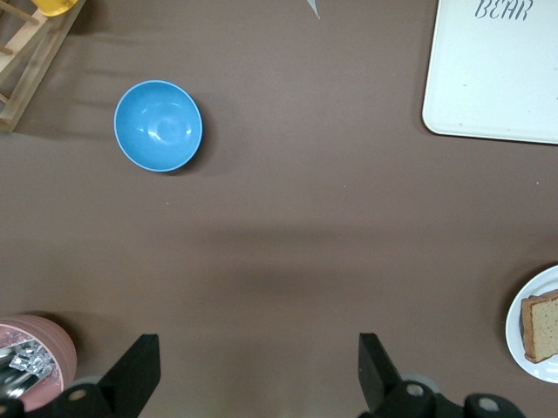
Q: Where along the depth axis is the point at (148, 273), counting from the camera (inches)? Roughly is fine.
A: 24 inches
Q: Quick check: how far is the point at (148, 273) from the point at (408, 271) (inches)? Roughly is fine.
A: 18 inches
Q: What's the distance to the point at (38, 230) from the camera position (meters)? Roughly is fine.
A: 0.60 meters
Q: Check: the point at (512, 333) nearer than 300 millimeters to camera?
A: no
